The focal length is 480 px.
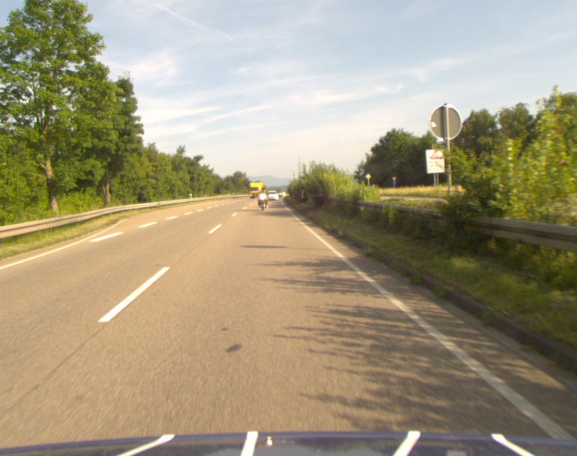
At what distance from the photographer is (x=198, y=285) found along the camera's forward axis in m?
8.50

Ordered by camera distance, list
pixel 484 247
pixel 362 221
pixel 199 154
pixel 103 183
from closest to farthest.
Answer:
pixel 484 247
pixel 362 221
pixel 103 183
pixel 199 154

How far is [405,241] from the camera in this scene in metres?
11.8

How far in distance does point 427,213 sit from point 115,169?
96.9ft

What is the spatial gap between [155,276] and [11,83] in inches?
593

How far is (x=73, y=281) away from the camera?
8894 mm

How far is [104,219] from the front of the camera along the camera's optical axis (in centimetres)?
2733

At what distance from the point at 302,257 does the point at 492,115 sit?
75.9m

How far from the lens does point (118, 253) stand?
13303 mm

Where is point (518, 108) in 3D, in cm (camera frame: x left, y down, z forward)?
(-3509, -1865, 7553)

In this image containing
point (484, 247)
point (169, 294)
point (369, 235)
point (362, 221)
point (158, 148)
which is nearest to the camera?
point (169, 294)

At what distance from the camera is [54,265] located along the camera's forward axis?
11049 mm

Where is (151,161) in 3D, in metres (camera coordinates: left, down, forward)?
(15.47, -7.49, 51.93)

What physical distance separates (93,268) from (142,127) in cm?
2601

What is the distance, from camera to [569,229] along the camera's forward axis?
6.72 meters

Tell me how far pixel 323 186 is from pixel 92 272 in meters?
18.9

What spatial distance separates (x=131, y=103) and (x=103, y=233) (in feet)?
60.2

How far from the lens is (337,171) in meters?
28.4

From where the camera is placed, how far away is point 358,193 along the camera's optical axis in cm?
1882

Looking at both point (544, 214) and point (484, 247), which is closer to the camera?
point (544, 214)

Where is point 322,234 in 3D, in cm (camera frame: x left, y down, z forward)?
(-110, 19, 1673)

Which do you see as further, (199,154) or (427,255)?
(199,154)
